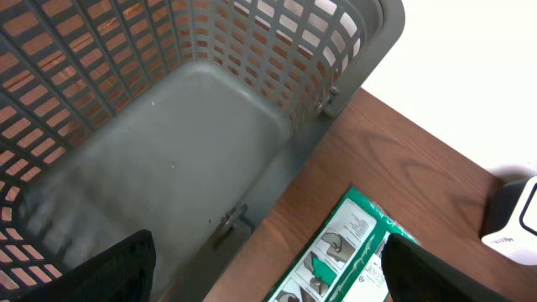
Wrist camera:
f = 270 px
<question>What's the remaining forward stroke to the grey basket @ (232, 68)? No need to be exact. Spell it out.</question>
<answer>forty-one centimetres</answer>
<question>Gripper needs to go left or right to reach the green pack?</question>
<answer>right</answer>
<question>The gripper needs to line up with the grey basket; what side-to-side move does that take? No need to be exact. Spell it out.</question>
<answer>seven centimetres left</answer>
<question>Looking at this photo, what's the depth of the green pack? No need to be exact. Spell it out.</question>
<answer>thirty-nine centimetres</answer>
